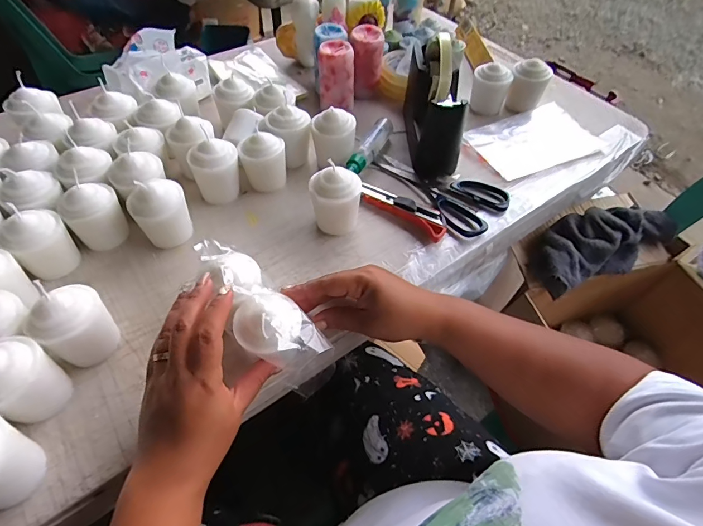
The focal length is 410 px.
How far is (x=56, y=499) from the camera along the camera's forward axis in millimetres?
315

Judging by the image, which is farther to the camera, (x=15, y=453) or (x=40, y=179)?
(x=40, y=179)

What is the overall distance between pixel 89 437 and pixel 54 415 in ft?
0.136

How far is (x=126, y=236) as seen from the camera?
18.54 inches

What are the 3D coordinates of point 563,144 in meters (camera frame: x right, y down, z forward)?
(0.326, -0.182, 0.631)

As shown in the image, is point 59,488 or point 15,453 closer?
point 15,453

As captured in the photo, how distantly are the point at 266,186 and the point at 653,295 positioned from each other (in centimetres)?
61.1

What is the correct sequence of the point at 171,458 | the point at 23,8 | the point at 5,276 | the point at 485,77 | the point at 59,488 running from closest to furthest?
1. the point at 171,458
2. the point at 59,488
3. the point at 5,276
4. the point at 485,77
5. the point at 23,8

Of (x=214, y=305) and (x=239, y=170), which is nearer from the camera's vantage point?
(x=214, y=305)

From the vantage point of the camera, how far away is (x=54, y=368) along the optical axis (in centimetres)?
33.6

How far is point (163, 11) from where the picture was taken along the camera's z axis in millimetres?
1295

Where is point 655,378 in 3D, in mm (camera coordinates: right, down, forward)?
(245, 94, 332)

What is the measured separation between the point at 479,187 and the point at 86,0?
128.6cm

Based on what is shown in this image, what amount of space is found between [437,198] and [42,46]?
4.265 feet

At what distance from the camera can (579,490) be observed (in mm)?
224

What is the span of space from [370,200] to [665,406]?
349 millimetres

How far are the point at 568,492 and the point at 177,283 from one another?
1.274ft

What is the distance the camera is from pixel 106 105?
1.709 ft

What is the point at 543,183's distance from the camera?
548 millimetres

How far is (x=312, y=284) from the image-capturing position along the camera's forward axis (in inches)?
14.42

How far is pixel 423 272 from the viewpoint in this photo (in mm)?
457

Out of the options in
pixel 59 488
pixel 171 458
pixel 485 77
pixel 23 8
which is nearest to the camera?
pixel 171 458

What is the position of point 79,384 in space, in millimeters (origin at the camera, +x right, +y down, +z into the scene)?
(-246, 110, 372)
